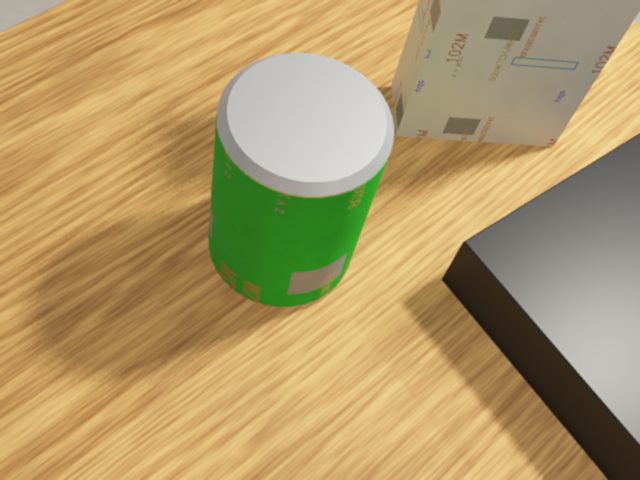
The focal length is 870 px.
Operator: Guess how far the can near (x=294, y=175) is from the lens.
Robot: 13.4 inches
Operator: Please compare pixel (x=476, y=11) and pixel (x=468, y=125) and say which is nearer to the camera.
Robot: Pixel (x=476, y=11)
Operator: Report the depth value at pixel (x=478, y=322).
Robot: 17.4 inches
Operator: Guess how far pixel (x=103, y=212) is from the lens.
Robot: 17.5 inches
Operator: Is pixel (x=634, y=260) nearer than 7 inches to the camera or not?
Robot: No
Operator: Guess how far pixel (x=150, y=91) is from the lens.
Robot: 19.2 inches
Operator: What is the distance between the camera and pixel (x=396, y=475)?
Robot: 15.7 inches
